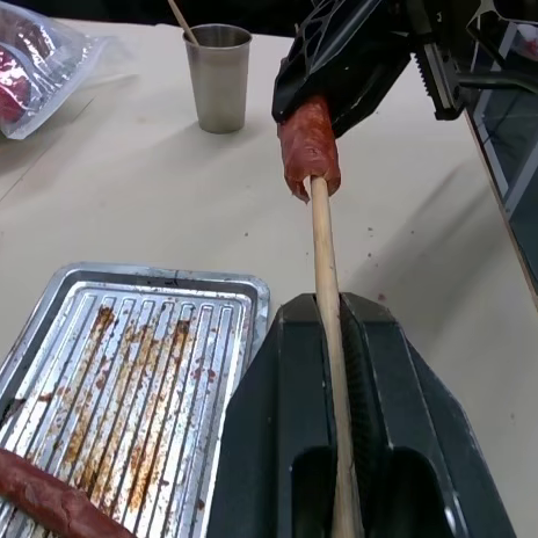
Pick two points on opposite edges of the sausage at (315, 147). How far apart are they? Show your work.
True size ≈ 1.8 cm
Endpoints: (281, 153), (335, 145)
Size in pixels = √((335 - 281)² + (153 - 145)²) = 55 px
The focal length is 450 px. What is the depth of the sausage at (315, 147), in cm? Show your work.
Distance = focal length × true size / size in pixels = 450 × 1.8 / 55 = 14.7 cm
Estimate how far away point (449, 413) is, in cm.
6.3
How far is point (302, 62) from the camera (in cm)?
16.1
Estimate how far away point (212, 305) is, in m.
0.284
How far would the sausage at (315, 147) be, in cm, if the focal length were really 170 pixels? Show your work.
Distance = focal length × true size / size in pixels = 170 × 1.8 / 55 = 5.6 cm
